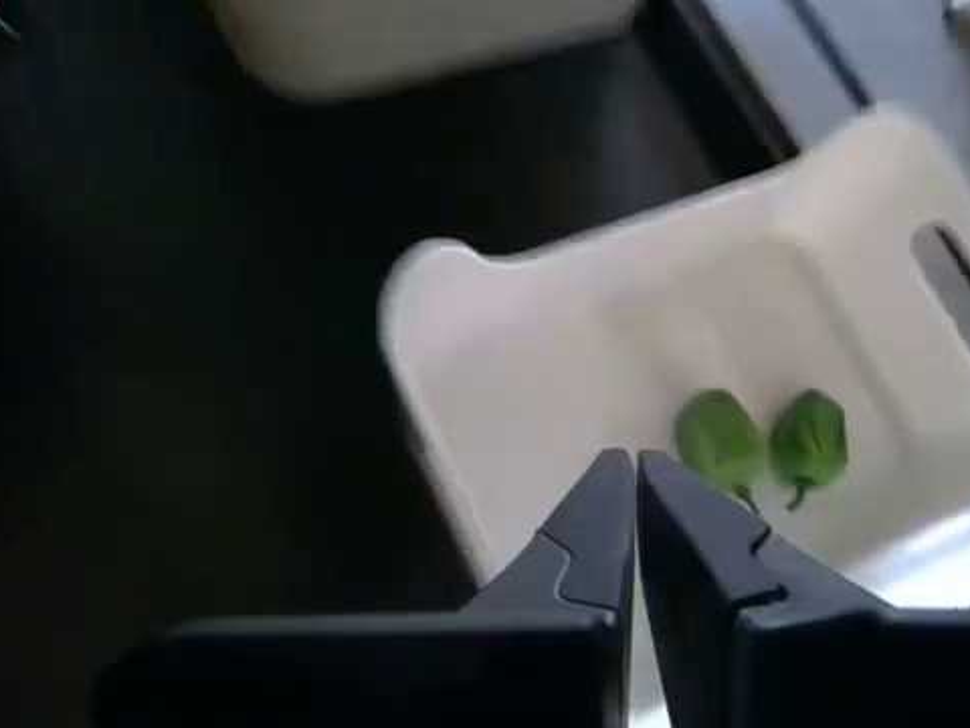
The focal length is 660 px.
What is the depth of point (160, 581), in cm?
17.9
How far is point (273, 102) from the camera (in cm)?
23.4
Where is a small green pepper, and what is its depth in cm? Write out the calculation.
Pixel: (809, 437)
Endpoints: (773, 470), (844, 417)
Size in pixels = √((844 − 773)² + (470 − 417)²) = 89 px
Actual size ≈ 3.2 cm
Distance from the camera = focal length × actual size ÷ size in pixels = 660 × 3.2 ÷ 89 = 23.7 cm
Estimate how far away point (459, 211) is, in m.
0.24
